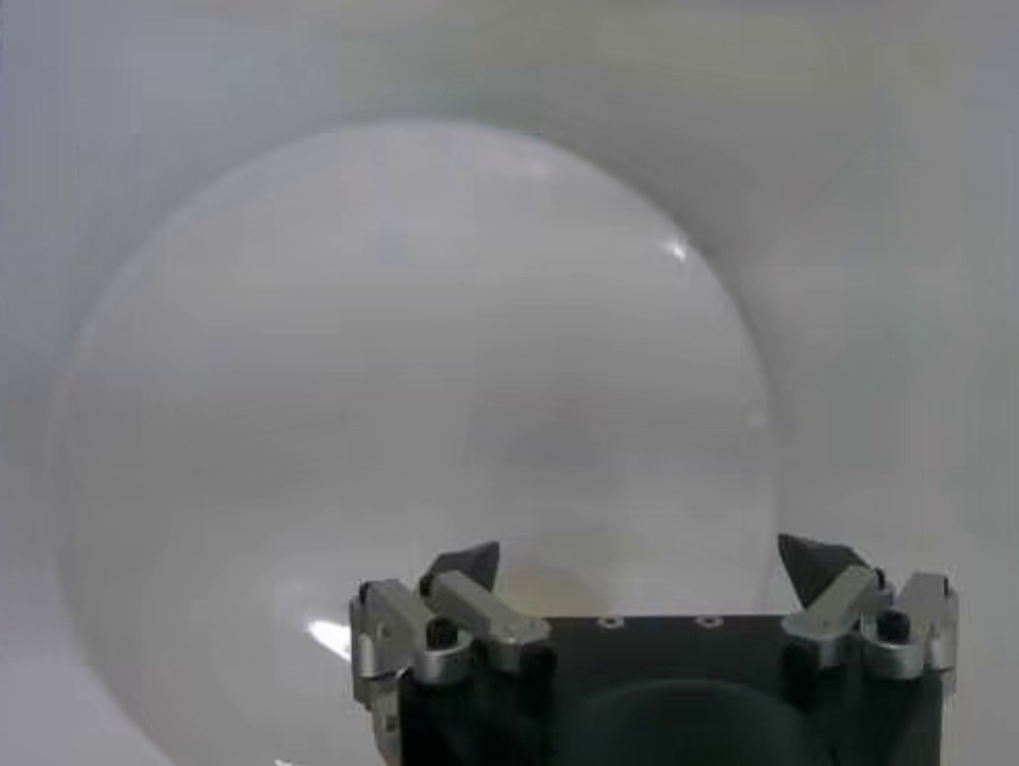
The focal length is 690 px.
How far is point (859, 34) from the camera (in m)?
0.383
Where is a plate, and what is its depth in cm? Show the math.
Pixel: (360, 417)
Edges: (65, 557), (729, 296)
Size in pixels = √((729 - 65)² + (557 - 296)²) = 713 px
True size ≈ 31.0 cm
Distance = focal length × true size / size in pixels = 690 × 31.0 / 713 = 30.0 cm
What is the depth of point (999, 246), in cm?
39.3
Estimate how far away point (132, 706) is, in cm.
28.3
